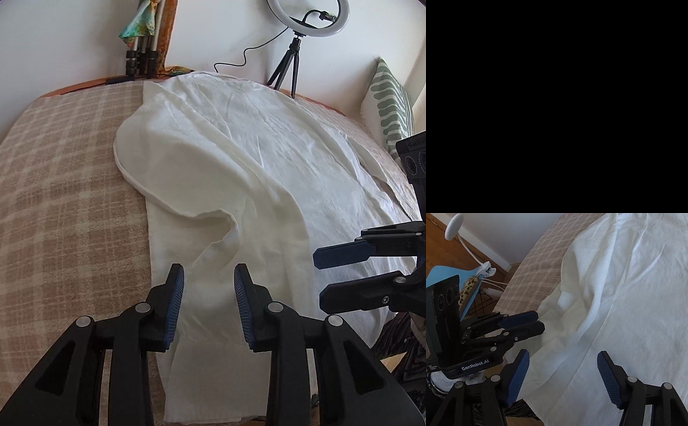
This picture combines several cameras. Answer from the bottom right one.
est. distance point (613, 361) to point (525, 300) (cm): 22
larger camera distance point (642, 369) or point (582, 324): point (582, 324)
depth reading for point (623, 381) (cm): 7
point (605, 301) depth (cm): 15
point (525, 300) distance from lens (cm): 28
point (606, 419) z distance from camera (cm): 9
